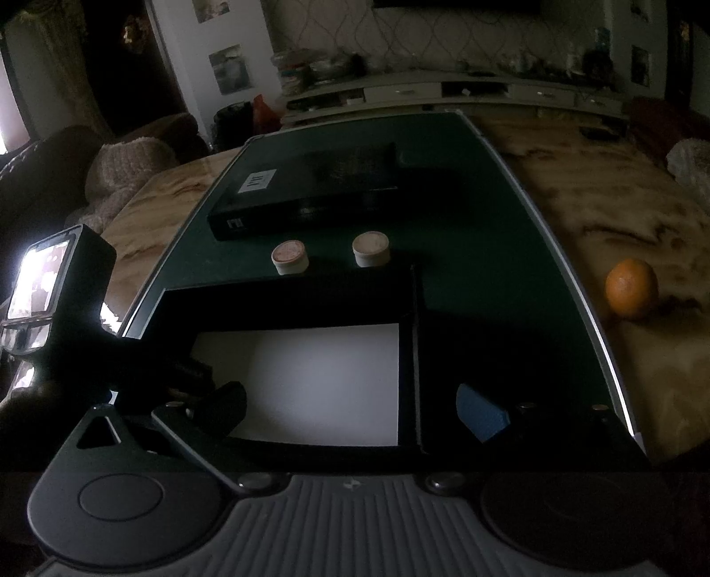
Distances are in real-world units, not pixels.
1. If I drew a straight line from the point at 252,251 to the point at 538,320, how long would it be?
roughly 353mm
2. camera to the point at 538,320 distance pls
roughly 278mm
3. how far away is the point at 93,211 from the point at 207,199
roughly 943mm
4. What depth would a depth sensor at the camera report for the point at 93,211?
roughly 1034mm
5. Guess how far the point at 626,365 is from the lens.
roughly 231mm
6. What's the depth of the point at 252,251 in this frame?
roughly 425mm
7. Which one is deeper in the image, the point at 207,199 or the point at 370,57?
the point at 370,57
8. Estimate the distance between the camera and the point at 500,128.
roughly 627mm
